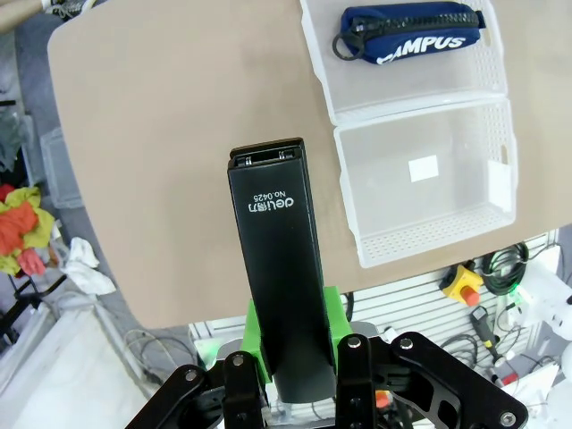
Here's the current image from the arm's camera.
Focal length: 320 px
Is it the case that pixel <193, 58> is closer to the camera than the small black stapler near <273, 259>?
no
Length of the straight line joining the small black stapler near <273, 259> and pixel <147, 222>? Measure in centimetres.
Around 42 centimeters.
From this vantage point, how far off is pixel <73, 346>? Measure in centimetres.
125 centimeters.
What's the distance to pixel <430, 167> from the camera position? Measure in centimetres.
It's 53 centimeters away.
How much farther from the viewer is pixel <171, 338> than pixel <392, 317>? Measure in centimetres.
86 centimeters behind.
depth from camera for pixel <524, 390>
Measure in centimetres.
Roughly 80 centimeters from the viewpoint.
